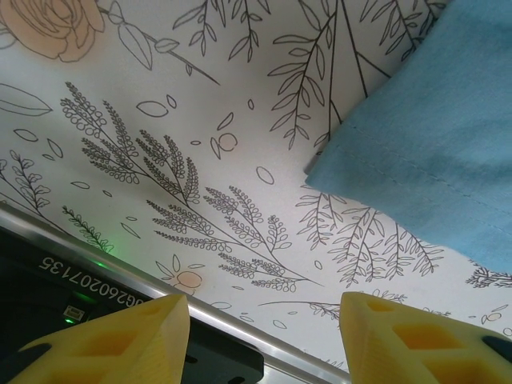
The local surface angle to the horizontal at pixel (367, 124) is 9 deg.
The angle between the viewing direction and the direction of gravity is 35 deg.
